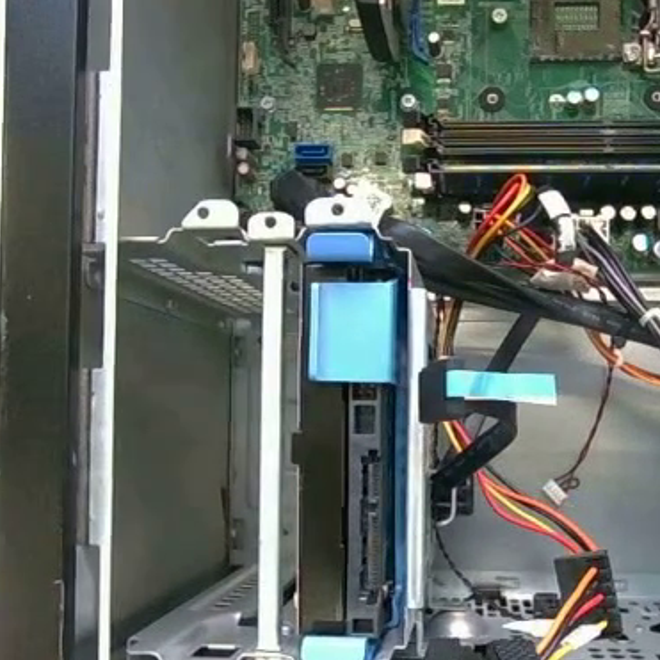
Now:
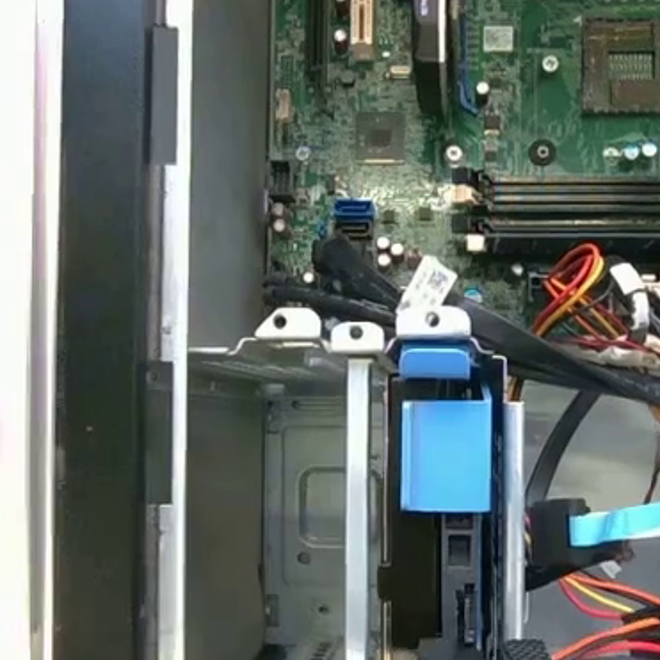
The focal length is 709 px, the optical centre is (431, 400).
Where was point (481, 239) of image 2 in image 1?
[427, 176]
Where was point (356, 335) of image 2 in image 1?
[270, 224]
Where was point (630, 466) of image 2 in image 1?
[578, 400]
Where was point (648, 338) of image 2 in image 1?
[576, 262]
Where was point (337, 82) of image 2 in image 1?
[299, 35]
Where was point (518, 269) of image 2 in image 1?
[466, 207]
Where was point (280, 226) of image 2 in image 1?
[244, 169]
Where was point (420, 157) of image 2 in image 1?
[378, 105]
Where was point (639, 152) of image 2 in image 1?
[582, 97]
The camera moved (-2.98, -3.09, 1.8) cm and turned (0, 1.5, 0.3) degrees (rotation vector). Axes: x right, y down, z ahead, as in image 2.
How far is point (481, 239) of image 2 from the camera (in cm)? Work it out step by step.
Match in image 1: (427, 176)
Lens distortion: small
Without the rotation = (427, 176) rotated by (0, -1.5, -0.3) degrees = (407, 176)
Shift in x = 407 - 481 = -74 px
Pixels from centre = 407 - 431 = -24 px
Depth = (focal length * move right - pixels from centre * move ahead) / shift = (709 * (-2.98) - (-24) * 1.8) / (-74) = (-2112.82 - (-43.2)) / (-74) = -2069.62 / (-74) = 28.0 cm
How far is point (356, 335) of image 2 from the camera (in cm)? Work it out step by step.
Match in image 1: (270, 224)
Lens distortion: small
Without the rotation = (270, 224) rotated by (0, -1.5, -0.3) degrees = (249, 224)
Shift in y = 224 - 335 = -111 px
Pixels from centre = 224 - 400 = -176 px
Depth = (focal length * move down - pixels from centre * move ahead) / shift = (709 * (-3.09) - (-176) * 1.8) / (-111) = (-2190.81 - (-316.8)) / (-111) = -1874.01 / (-111) = 16.9 cm
